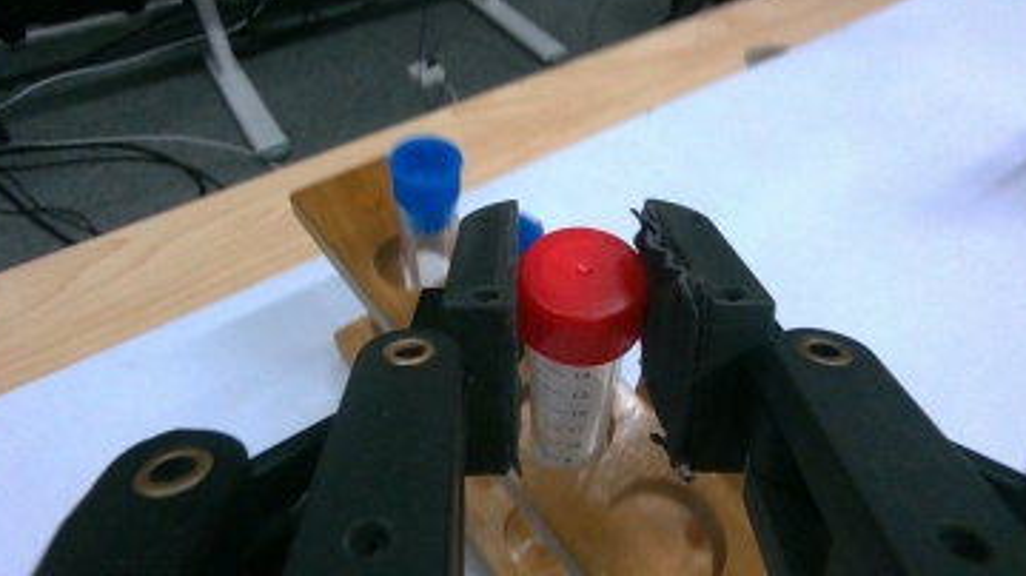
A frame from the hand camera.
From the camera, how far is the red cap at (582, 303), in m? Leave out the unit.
0.088

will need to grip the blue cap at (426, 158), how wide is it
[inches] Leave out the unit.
0.5

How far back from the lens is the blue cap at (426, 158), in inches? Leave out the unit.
5.1

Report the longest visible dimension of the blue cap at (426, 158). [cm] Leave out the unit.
2.0

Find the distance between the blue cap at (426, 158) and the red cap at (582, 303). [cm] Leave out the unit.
5.6

